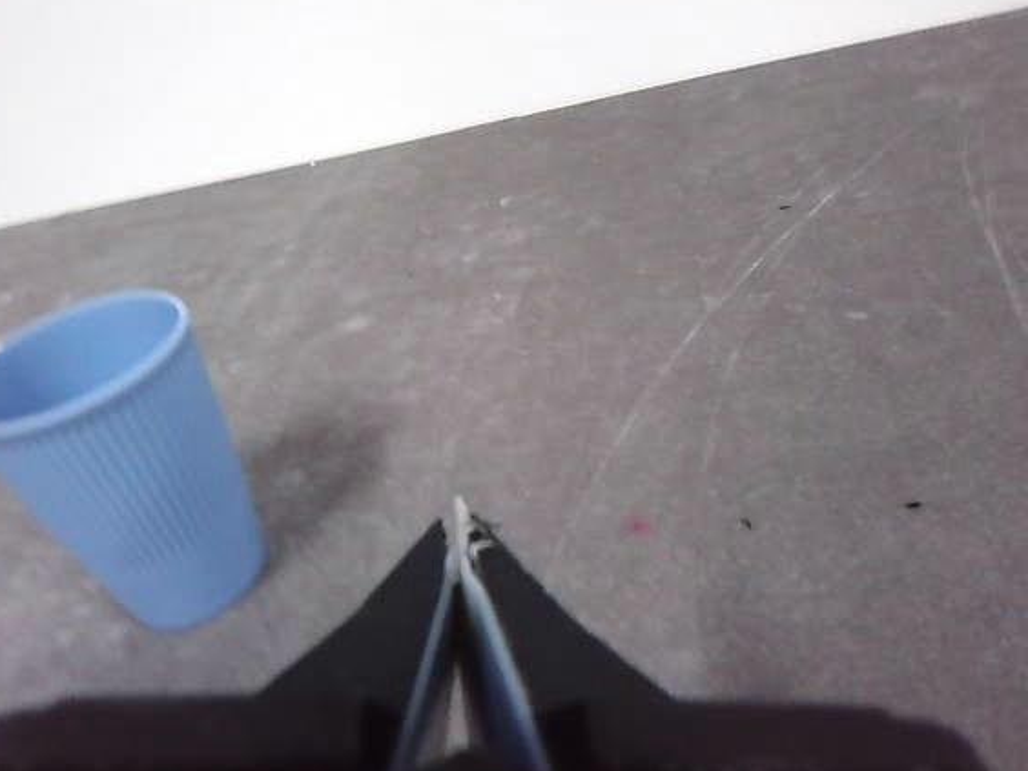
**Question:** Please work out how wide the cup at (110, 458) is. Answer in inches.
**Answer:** approximately 2.8 inches

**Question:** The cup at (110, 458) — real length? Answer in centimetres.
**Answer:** approximately 12.6 centimetres

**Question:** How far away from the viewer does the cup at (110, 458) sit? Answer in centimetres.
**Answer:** approximately 25.8 centimetres

